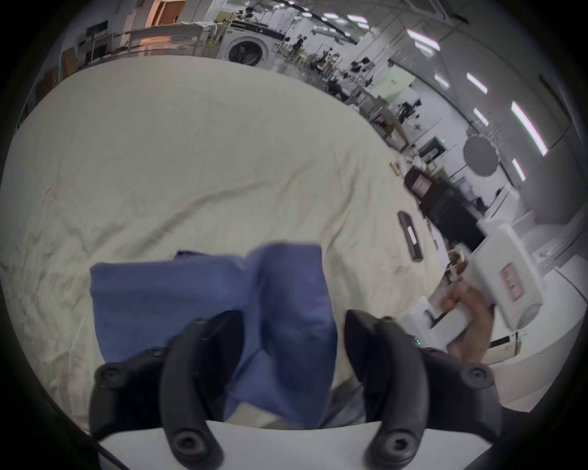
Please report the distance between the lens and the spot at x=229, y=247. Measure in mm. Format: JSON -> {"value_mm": 193}
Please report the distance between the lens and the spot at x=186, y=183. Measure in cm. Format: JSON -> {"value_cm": 19.3}
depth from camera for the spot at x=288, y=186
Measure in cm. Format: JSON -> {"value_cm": 28.3}
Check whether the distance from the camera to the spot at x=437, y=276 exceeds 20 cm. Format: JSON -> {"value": true}
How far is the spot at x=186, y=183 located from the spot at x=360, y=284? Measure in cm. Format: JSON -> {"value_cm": 30.9}
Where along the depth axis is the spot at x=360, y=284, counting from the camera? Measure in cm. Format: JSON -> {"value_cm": 27.6}
